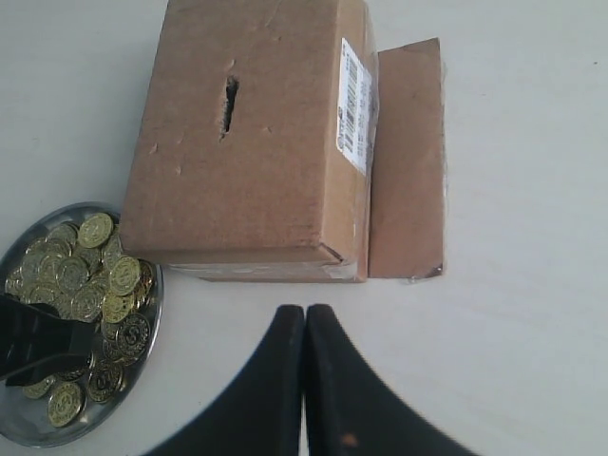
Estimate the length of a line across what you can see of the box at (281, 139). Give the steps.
Real size ≈ 15.3 cm
Opposite edges: (138, 137), (372, 141)
Size in the image = sqrt((372 - 138)^2 + (141 - 137)^2) = 234 px
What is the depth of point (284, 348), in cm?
9.2
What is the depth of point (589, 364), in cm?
26.8
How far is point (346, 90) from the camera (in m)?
0.282
